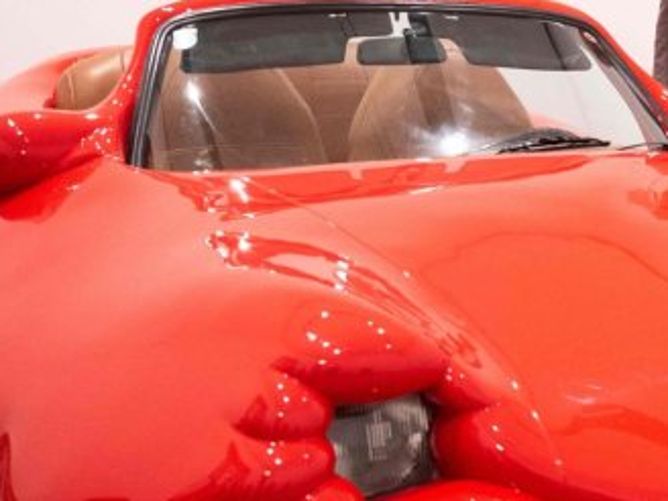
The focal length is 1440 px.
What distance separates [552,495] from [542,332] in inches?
10.4

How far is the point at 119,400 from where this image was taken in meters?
1.62

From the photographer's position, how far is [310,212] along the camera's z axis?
210 cm

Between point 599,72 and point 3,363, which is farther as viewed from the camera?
point 599,72

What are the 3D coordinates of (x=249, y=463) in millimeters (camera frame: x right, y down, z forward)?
(-84, 214, 1464)

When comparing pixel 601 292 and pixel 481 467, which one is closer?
pixel 481 467

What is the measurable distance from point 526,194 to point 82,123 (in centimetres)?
78

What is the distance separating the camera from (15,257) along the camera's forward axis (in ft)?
7.09

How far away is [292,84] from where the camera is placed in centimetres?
271

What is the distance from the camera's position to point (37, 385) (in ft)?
5.74

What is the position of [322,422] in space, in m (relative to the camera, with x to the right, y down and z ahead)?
(-0.01, 0.18, 1.53)

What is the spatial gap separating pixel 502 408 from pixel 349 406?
17cm

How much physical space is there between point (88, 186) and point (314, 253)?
0.61 meters

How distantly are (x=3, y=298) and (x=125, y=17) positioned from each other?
4887 millimetres

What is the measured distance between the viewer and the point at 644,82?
2.85 m

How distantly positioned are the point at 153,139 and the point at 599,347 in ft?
3.55

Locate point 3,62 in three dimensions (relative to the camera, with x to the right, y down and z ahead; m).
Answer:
(-1.44, -0.82, 6.61)

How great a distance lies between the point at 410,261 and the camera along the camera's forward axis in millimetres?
1898

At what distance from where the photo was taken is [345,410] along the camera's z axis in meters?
1.60

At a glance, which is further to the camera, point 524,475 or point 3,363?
point 3,363

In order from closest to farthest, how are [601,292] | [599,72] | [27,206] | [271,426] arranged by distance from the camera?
1. [271,426]
2. [601,292]
3. [27,206]
4. [599,72]

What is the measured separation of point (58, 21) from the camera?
6.65m

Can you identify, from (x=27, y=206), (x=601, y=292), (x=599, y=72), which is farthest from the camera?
(x=599, y=72)
